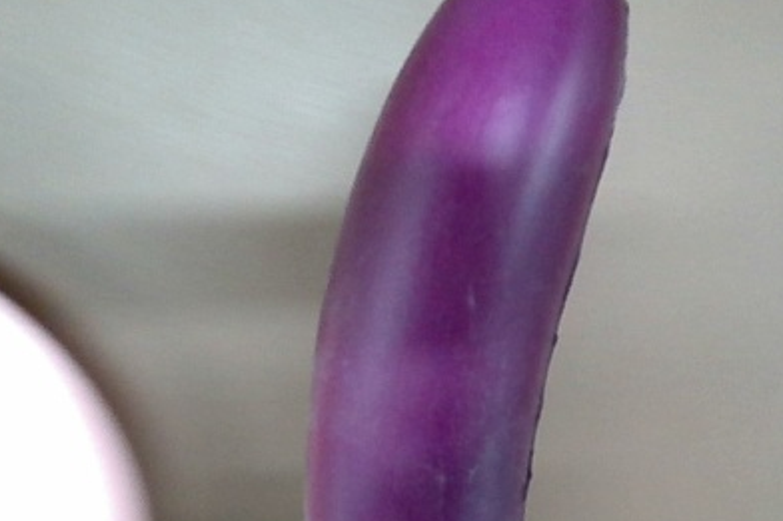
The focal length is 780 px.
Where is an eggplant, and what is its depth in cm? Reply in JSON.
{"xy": [468, 206], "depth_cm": 10.5}
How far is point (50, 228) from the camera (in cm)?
22.7
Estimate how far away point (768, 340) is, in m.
0.279
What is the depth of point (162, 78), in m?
0.224
